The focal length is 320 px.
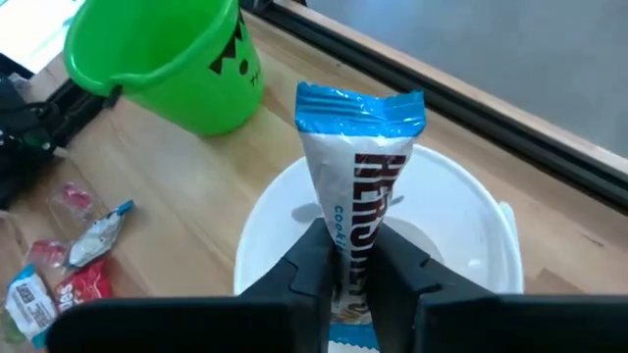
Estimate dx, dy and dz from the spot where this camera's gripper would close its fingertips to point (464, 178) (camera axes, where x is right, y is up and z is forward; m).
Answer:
(0.067, 0.018, 0.061)

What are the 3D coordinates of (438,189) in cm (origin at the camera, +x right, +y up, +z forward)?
(7.1, -0.8, 19.3)

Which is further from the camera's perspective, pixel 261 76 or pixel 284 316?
pixel 261 76

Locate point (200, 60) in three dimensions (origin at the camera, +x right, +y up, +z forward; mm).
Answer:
(-94, 92, 249)

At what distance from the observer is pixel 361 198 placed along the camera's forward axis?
0.071 metres

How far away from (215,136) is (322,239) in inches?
12.55

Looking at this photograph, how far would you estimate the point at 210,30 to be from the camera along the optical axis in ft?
0.787

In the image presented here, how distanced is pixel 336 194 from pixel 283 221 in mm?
157

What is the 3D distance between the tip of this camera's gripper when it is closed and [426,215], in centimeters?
12.7

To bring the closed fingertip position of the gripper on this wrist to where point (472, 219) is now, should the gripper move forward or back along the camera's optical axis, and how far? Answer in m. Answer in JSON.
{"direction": "forward", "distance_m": 0.066}

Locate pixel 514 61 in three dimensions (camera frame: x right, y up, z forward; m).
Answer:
(0.754, 0.451, 1.229)

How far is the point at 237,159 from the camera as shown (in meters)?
0.352

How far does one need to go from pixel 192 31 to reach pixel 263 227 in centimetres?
26.1

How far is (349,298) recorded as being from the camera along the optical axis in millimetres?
97

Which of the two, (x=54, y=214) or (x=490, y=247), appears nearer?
(x=490, y=247)

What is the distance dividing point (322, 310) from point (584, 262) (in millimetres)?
268

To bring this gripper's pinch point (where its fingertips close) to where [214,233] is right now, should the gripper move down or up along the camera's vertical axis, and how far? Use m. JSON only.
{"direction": "down", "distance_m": 0.039}

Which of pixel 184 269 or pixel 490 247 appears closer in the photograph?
pixel 490 247

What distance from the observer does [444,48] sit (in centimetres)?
132.8

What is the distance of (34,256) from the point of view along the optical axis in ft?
1.227

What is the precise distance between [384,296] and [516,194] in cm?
24.3

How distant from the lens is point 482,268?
171 millimetres

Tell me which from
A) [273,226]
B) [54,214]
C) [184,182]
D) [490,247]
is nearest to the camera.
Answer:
[490,247]

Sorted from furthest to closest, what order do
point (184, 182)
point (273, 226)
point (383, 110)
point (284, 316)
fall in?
point (184, 182) → point (273, 226) → point (383, 110) → point (284, 316)

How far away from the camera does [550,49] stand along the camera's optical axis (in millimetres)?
1211

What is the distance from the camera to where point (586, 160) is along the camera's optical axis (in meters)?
0.255

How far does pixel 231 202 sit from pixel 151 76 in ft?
0.476
